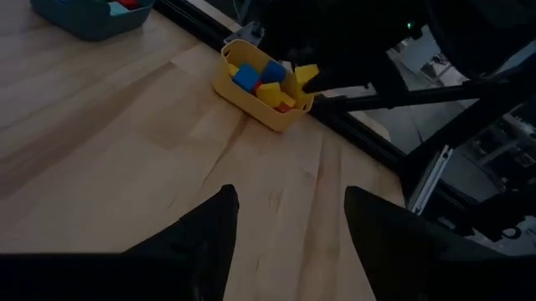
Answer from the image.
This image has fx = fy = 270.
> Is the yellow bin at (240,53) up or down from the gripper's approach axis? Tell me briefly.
Shift up.
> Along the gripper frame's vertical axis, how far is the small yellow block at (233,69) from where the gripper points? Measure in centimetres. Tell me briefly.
Move 3.5 centimeters up.
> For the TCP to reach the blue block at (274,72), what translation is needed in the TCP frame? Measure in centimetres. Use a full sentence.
Go 0.5 centimeters to the left, 2.9 centimeters up and 35.6 centimeters forward.
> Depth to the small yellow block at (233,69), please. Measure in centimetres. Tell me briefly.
40.6 centimeters, roughly.
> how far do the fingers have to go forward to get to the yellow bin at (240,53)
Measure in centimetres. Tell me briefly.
Roughly 38.0 centimeters.
